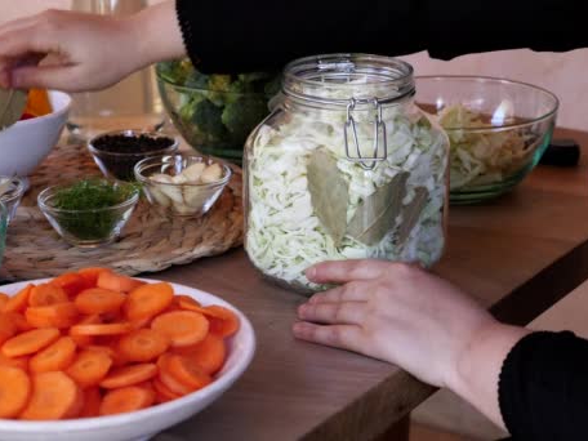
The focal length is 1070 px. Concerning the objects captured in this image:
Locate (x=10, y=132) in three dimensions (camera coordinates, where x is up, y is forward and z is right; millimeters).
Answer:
(105, 1263, -335)

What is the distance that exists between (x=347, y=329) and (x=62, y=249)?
14.5 inches

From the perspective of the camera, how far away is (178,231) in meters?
1.21

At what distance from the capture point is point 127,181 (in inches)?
53.5

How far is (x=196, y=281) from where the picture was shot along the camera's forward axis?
43.9 inches

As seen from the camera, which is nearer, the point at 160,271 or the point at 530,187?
the point at 160,271

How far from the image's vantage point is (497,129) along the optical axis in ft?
4.28

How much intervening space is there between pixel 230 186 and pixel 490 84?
1.31 feet

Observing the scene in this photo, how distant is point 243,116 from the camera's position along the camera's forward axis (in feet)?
4.58

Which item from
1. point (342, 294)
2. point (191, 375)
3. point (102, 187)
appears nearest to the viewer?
point (191, 375)

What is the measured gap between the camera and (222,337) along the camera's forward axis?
2.85ft

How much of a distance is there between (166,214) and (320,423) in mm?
464

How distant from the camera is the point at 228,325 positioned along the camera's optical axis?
2.88ft

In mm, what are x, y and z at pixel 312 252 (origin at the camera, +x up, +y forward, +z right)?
(-31, 1038, 18)

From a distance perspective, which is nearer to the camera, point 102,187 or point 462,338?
point 462,338

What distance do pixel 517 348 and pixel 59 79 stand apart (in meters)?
0.63

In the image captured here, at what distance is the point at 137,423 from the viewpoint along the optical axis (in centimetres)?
75

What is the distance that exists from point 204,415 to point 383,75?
0.40 meters

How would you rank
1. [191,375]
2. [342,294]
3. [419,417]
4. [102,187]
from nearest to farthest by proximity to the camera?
[191,375] < [342,294] < [102,187] < [419,417]

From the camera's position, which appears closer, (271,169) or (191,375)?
(191,375)

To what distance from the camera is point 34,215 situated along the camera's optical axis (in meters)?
1.26

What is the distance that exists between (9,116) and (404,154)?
50cm

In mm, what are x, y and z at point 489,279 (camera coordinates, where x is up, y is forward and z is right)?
(-62, 1132, 207)
